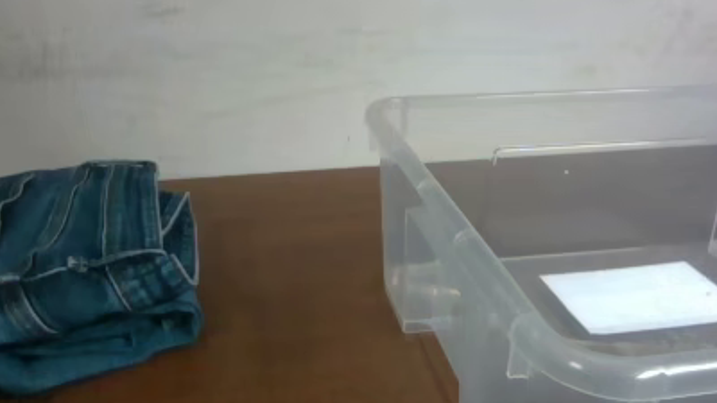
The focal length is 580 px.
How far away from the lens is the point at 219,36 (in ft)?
1.850

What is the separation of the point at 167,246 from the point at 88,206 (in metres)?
0.085

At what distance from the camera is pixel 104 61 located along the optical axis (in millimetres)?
548

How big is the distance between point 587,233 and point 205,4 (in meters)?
0.395

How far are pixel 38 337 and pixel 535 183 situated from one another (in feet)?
1.154

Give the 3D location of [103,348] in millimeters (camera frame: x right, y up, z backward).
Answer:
(-154, -88, -332)

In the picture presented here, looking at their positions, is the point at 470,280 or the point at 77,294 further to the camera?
the point at 77,294

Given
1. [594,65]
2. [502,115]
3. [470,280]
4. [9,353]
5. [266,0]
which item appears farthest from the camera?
[594,65]

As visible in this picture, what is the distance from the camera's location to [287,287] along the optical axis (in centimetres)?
43.6

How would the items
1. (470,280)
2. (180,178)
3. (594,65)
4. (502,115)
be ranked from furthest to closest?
(594,65) → (180,178) → (502,115) → (470,280)

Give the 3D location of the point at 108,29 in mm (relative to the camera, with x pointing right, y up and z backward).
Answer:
(-236, 162, -537)

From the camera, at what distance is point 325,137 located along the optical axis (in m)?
0.633

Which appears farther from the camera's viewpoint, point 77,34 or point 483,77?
point 483,77

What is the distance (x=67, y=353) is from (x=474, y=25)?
0.494 metres

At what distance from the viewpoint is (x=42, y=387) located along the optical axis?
1.028 ft

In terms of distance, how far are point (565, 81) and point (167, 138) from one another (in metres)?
0.437

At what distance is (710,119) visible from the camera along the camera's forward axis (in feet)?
1.496

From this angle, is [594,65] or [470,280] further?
[594,65]

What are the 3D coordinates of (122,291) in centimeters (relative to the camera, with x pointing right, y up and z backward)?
(-13.3, -5.1, -31.5)

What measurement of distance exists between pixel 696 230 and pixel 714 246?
24 mm

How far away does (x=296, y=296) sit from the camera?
42.4cm

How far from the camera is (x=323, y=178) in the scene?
0.619 m

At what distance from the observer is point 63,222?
1.295 ft
